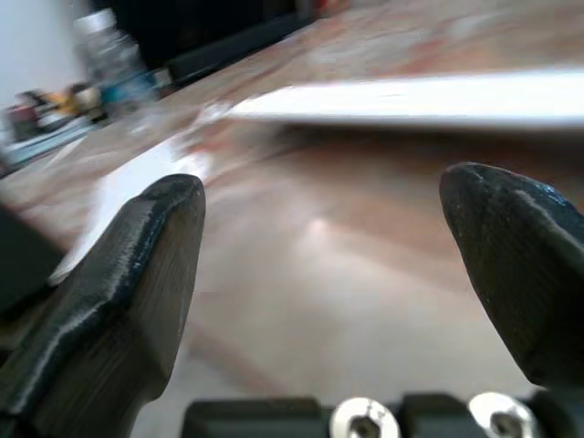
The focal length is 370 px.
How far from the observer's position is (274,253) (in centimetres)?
20.1

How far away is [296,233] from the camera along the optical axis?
211 mm

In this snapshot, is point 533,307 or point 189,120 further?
point 189,120

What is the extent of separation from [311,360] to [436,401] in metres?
0.088

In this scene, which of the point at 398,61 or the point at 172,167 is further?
the point at 398,61

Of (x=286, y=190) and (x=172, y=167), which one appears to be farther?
(x=172, y=167)

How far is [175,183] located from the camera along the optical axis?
0.084 meters

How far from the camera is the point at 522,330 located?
70 millimetres

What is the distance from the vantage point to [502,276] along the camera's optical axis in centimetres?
7.4

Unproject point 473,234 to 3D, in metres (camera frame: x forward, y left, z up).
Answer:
(0.083, -0.041, -0.004)

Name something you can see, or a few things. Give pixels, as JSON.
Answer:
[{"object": "long box", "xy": [420, 99]}]

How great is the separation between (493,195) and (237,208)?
0.194 meters

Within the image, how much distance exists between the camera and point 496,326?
79 millimetres

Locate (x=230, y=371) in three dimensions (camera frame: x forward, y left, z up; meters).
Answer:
(0.148, 0.025, -0.063)

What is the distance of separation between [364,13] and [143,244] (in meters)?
0.967

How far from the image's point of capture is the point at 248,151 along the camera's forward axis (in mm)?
339

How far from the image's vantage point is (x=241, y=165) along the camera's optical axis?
0.316 meters

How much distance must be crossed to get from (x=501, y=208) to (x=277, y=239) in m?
0.148
